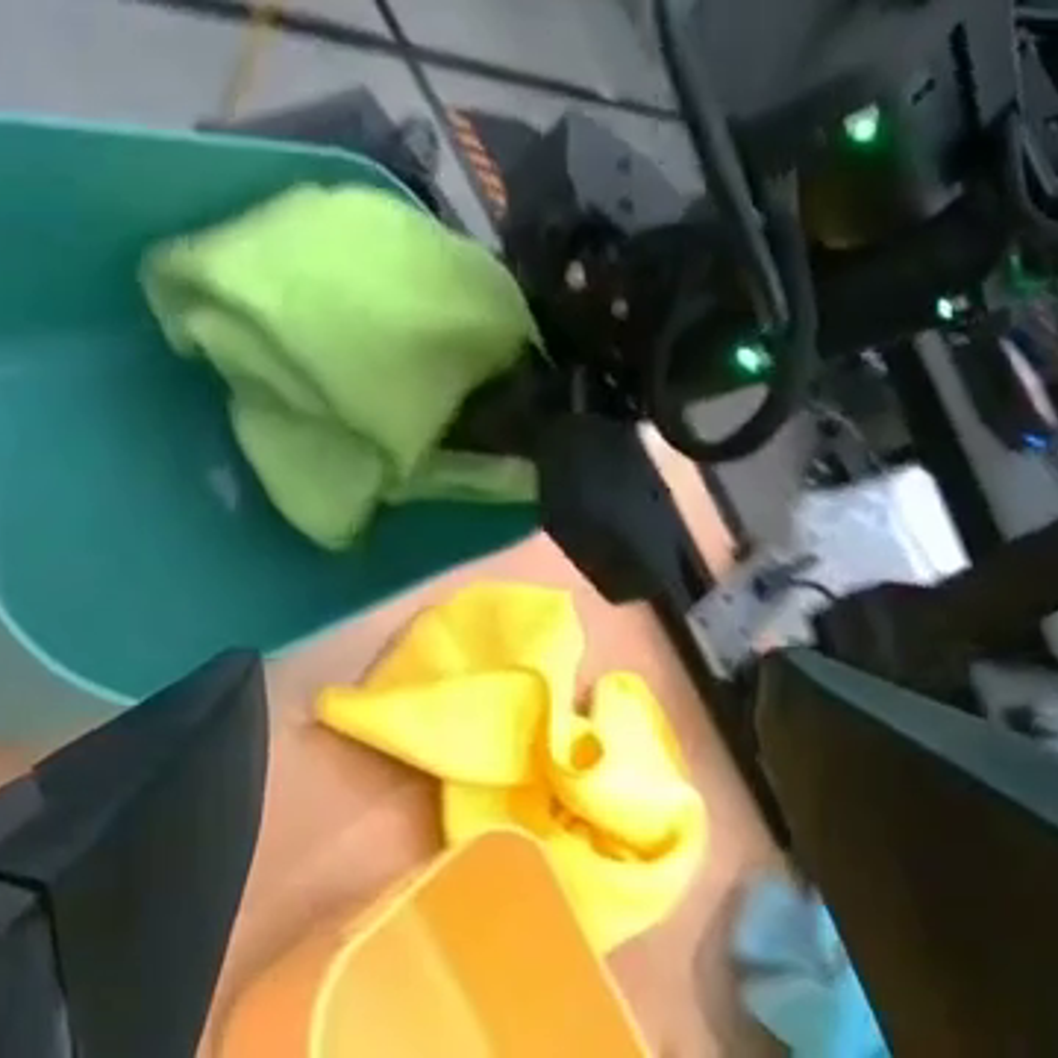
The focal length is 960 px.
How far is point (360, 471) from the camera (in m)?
0.381
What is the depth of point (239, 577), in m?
0.431
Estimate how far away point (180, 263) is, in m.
0.362
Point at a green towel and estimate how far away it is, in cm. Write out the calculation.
Position in the image: (339, 339)
Edges: (290, 189), (417, 496)
Size in pixels = √((417 - 290)² + (496 - 189)²) = 332 px
Actual size ≈ 12.8 cm
Depth = focal length · actual size / size in pixels = 960 · 12.8 / 332 = 37.0 cm
